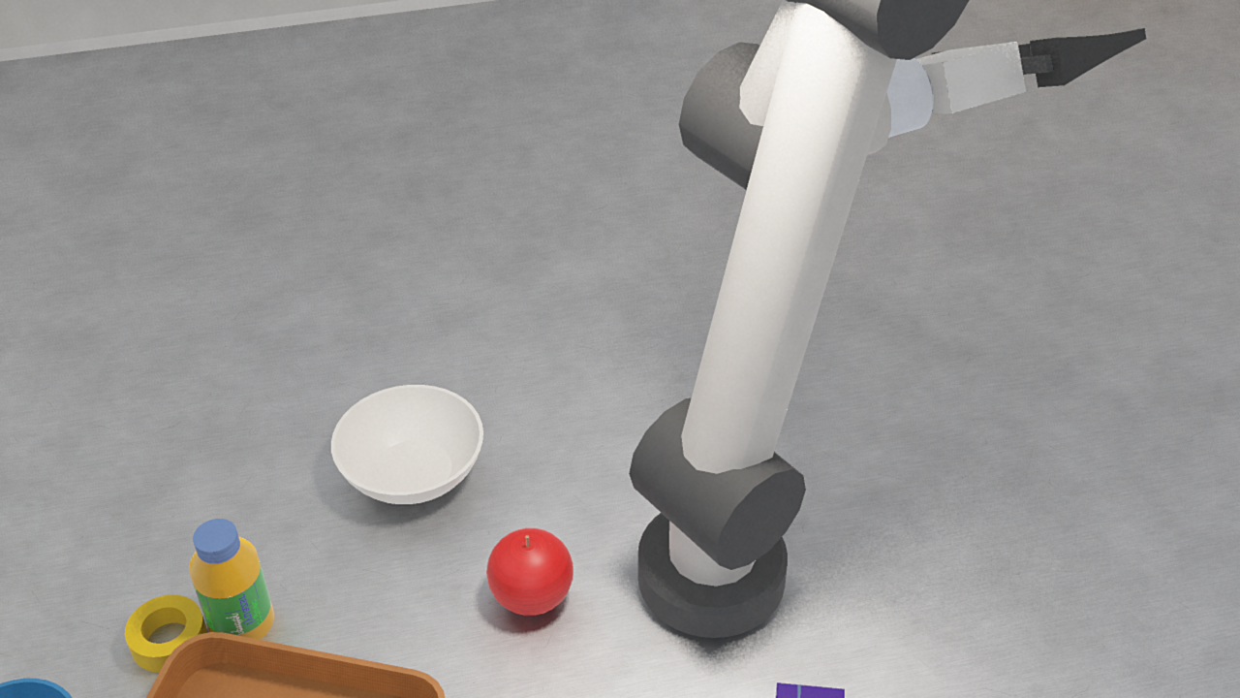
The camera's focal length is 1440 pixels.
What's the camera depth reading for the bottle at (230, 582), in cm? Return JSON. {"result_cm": 100.4}
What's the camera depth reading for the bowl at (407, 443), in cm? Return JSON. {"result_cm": 119.2}
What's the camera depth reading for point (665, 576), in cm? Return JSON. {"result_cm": 105.1}
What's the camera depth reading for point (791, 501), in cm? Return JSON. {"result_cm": 100.4}
